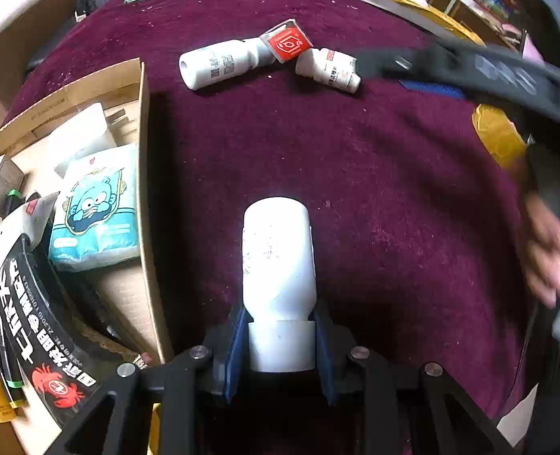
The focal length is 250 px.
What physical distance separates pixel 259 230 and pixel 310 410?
10.8 centimetres

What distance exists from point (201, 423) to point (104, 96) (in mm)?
223

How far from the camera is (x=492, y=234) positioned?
6.81 inches

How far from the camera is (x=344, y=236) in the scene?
15.0 centimetres

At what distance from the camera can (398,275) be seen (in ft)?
0.48

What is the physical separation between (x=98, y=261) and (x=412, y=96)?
12.06 inches

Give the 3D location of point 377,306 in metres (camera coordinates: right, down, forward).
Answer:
(0.060, 0.048, 0.139)

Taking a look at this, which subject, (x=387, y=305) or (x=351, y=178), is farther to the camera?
(x=351, y=178)

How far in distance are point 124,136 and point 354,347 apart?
0.19m

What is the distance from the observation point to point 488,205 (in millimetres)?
183

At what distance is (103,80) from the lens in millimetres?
132

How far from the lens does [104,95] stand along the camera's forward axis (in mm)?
143

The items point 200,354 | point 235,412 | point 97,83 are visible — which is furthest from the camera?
point 97,83

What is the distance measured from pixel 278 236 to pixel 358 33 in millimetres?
324

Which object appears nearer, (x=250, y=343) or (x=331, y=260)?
(x=250, y=343)

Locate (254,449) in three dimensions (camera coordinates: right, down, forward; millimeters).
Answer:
(-15, 128, 100)

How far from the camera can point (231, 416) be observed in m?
0.11

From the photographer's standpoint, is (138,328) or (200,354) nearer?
(200,354)

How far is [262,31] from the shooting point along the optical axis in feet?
0.71

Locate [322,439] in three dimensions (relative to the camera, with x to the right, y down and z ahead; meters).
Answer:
(0.026, 0.127, 0.107)

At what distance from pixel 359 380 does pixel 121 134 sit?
0.20 meters

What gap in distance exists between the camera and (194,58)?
0.478ft

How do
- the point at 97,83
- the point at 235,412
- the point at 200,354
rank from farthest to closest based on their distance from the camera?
1. the point at 97,83
2. the point at 235,412
3. the point at 200,354
